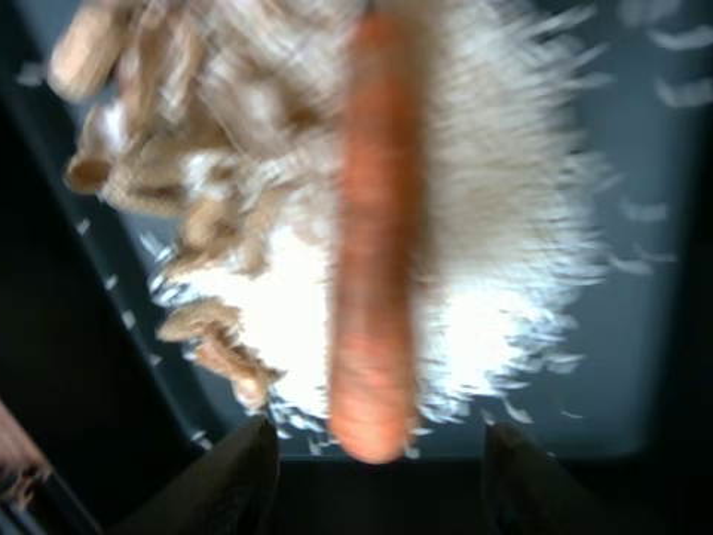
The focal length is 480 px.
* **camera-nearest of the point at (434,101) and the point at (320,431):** point at (434,101)
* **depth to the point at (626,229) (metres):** 0.116
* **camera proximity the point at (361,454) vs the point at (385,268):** point at (385,268)
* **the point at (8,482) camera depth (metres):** 0.224
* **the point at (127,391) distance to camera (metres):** 0.168
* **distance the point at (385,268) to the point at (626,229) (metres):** 0.062
